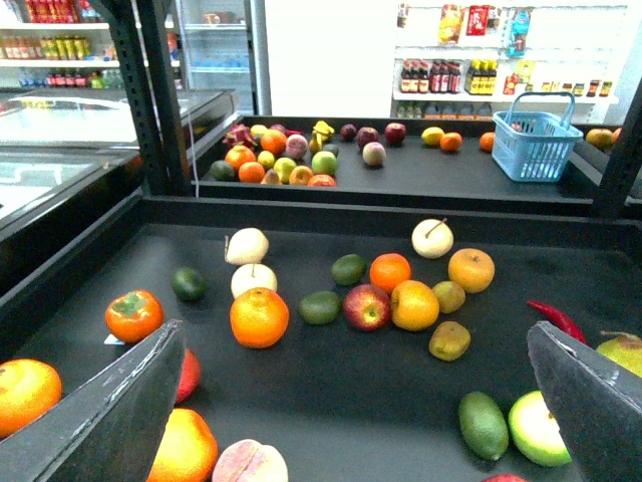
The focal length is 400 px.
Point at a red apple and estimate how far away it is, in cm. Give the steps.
Pixel: (366, 303)
Endpoints: (343, 307), (390, 307)
Size in pixels = 390 - 343 = 47 px
Physical size ≈ 8.0 cm
Depth = focal length · physical size / size in pixels = 400 · 8.0 / 47 = 68.1 cm
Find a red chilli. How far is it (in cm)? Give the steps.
Pixel: (556, 315)
Endpoints: (535, 300), (585, 338)
Size in pixels = √((585 - 535)² + (338 - 300)²) = 63 px
Physical size ≈ 10.9 cm
Depth = focal length · physical size / size in pixels = 400 · 10.9 / 63 = 69.2 cm
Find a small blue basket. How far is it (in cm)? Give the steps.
Pixel: (534, 155)
Endpoints: (496, 137), (582, 137)
Size in pixels = 582 - 496 = 86 px
Physical size ≈ 29.9 cm
Depth = focal length · physical size / size in pixels = 400 · 29.9 / 86 = 139.1 cm
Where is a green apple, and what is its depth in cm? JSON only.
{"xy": [527, 429], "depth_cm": 49.1}
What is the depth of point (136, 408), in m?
0.078
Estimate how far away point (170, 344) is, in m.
0.090
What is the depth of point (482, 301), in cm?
76.2
